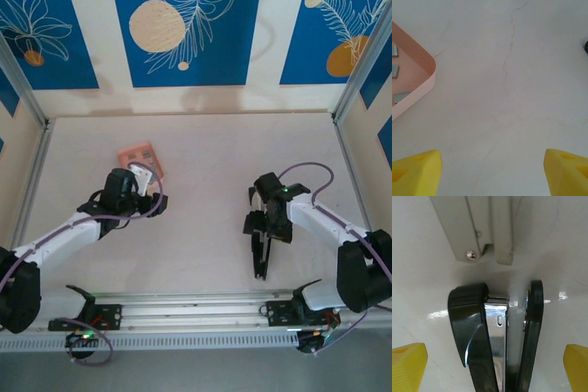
Input: What distance separates the silvery-white bar at pixel (482, 225) from the camera? (Unit: centimeters)
Output: 8.3cm
Input: What's the depth of the spot at (509, 250) in this frame? (Unit: centimeters)
Output: 8.4cm
Input: Let me know the depth of the spot at (475, 312). (Unit: centimeters)
Output: 10.2cm
Input: I want to know how far the spot at (505, 224) is from the silvery-white bar at pixel (482, 225). (Unit: centimeters)
Output: 1.3cm
Input: How long would a straight line from the spot at (546, 380) to the spot at (581, 364) be? (Unit: centimeters)
Output: 10.1cm
Input: how far away is the spot at (425, 230) from the spot at (500, 239)
(Unit: centimeters)
Output: 6.0cm
Input: Give me the range from the camera to the spot at (581, 364). (Unit: centimeters)
Output: 7.6cm
Input: does the spot at (425, 230) sit closer to the lens than the spot at (505, 224) does
Output: no
